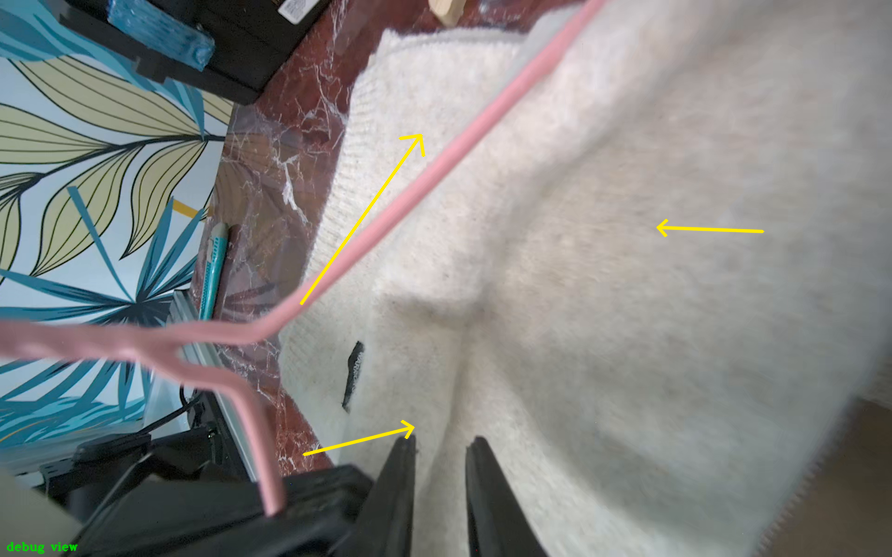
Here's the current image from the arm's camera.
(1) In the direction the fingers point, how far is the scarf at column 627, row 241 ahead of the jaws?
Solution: roughly 4.0 cm
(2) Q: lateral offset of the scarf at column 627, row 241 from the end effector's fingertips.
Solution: right: 6.5 cm
